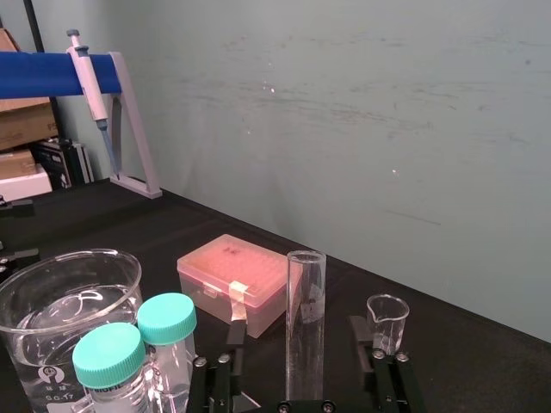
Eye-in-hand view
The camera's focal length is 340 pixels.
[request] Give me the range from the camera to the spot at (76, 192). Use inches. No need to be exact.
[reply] 29
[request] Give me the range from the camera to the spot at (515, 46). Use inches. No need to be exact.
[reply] 20
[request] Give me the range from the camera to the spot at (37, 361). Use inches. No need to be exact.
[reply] 8
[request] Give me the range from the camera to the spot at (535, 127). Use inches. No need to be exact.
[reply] 21
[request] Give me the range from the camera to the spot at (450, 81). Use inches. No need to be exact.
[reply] 23
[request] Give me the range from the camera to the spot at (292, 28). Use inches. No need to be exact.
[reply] 29
